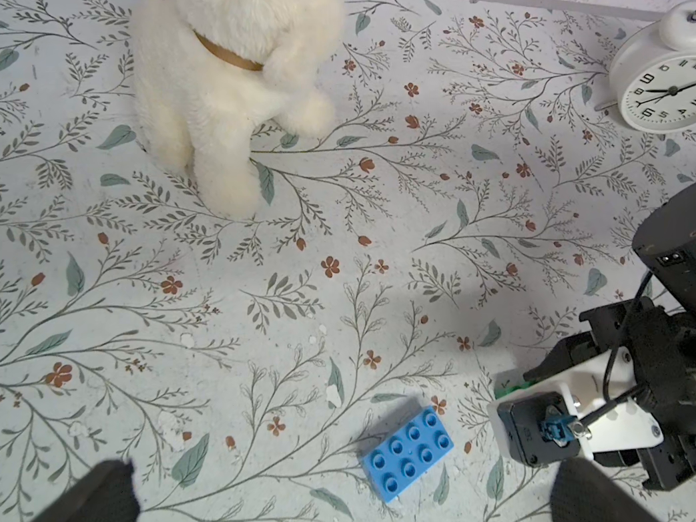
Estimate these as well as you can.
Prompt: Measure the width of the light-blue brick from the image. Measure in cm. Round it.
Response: Probably around 3 cm.

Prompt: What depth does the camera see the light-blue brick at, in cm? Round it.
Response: I'd estimate 32 cm.

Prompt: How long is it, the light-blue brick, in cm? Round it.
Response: 6 cm.

